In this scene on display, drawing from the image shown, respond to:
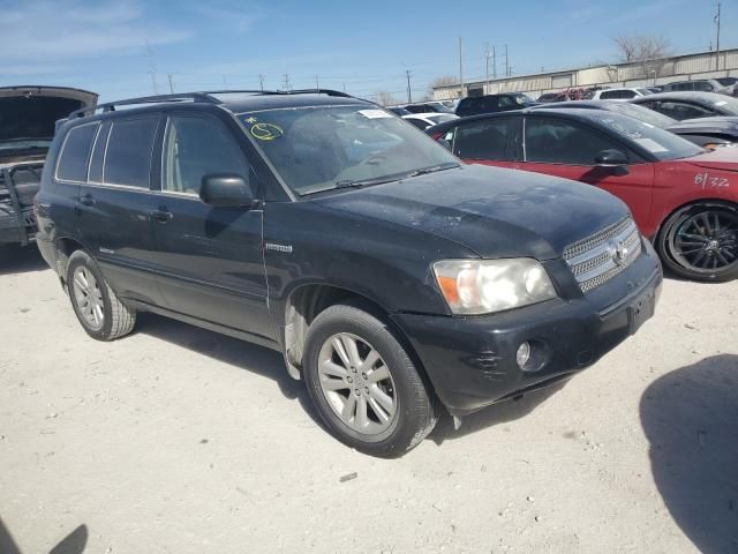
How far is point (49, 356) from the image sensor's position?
481cm

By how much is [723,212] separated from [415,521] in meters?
3.95

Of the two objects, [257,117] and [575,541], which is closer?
[575,541]

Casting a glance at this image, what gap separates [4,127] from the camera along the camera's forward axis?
8094mm

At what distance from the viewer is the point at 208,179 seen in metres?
3.11

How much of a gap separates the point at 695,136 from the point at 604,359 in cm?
518

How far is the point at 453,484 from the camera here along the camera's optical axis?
2795mm

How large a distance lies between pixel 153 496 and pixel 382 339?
138 cm

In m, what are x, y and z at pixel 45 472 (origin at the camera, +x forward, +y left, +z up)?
(3.19, 1.76, -1.06)

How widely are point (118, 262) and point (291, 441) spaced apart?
2.07 meters

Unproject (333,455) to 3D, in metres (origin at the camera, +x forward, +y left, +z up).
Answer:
(3.10, 0.19, -0.94)

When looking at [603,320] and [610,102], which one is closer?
[603,320]

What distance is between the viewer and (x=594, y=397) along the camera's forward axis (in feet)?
11.2

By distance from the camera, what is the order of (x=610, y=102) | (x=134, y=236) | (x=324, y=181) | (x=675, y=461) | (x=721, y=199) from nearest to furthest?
1. (x=675, y=461)
2. (x=324, y=181)
3. (x=134, y=236)
4. (x=721, y=199)
5. (x=610, y=102)

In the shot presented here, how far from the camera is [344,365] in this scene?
3090mm

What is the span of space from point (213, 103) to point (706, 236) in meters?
4.15

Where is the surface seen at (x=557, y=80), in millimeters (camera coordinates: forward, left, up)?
(66500, -21335, 22248)

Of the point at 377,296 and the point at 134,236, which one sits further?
the point at 134,236

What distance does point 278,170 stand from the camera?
127 inches

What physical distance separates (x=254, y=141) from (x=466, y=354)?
5.70 ft

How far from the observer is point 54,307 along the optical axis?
6.11 meters

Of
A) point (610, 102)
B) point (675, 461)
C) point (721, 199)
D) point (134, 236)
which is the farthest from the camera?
point (610, 102)

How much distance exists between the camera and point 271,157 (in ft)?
10.8
